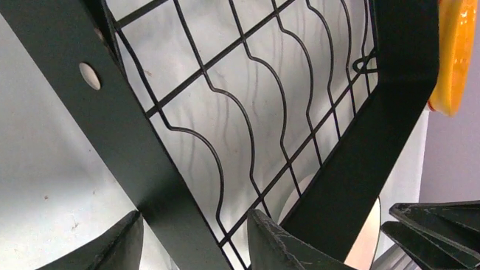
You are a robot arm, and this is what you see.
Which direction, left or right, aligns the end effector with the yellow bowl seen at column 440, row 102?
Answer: Should be right.
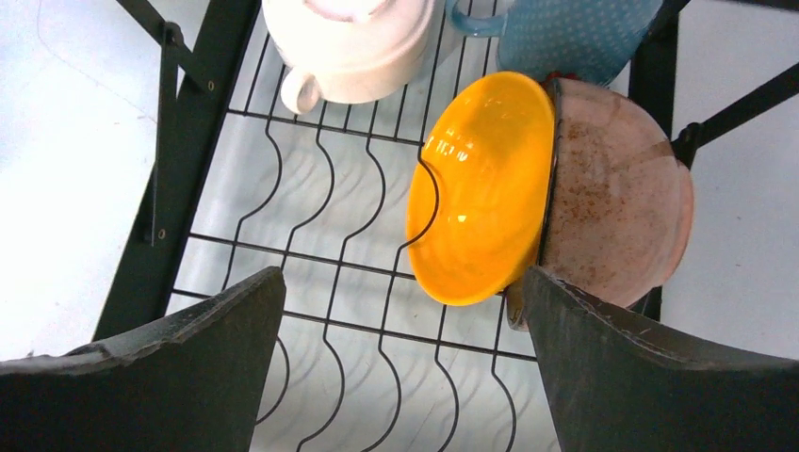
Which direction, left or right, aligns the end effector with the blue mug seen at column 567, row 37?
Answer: Should be right.
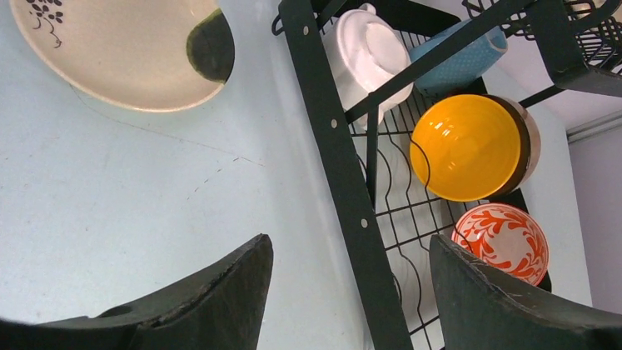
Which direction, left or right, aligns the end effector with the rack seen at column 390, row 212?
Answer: Should be right.
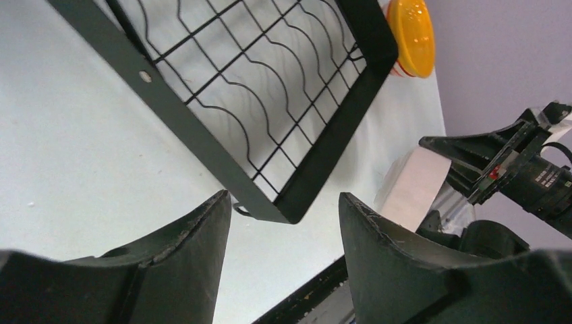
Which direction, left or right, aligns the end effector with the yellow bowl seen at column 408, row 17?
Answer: Should be right.
